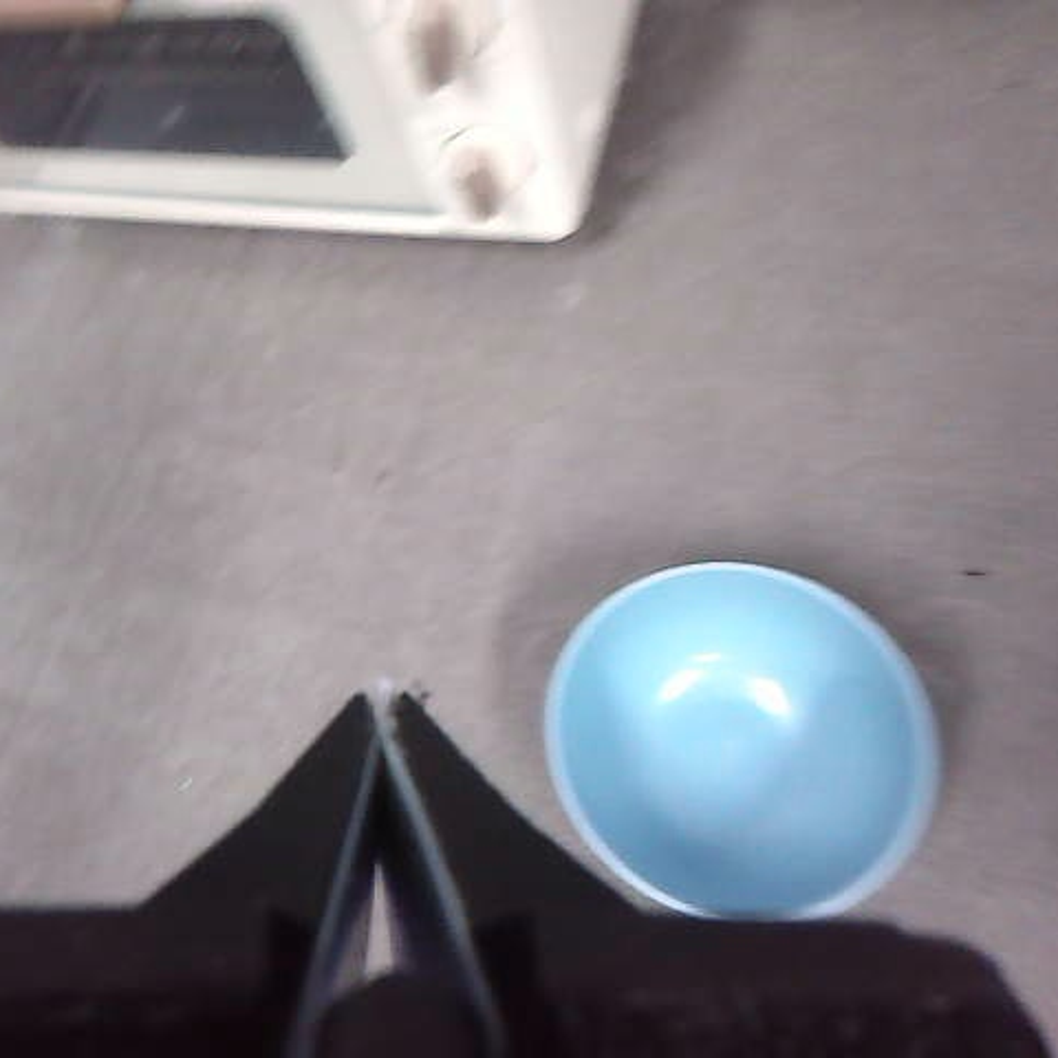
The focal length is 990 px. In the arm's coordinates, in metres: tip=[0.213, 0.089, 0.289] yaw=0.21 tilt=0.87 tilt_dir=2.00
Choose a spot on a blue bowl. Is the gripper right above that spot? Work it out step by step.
Blue bowl: pixel (743, 732)
Where the gripper would land: (564, 924)
Gap right in the image ≈ 0.073 m
Gap up in the image ≈ 0.063 m
Image right, in the arm's axes = (cos(yaw), sin(yaw)) = (cos(0.21), sin(0.21)) = (0.978, 0.208)
Image up, in the arm's axes = (-sin(yaw), cos(yaw)) = (-0.208, 0.978)
Move = gap right × image right + gap up × image up = 0.073 × (0.978, 0.208) + 0.063 × (-0.208, 0.978) = (0.058, 0.077) m
New position = tip + move = (0.213, 0.089) + (0.058, 0.077) = (0.271, 0.166) m
Length of the move = √(0.058² + 0.077²) = 0.096 m
Lined up (within 0.02 m)? 0.096 ≥ 0.02, so no
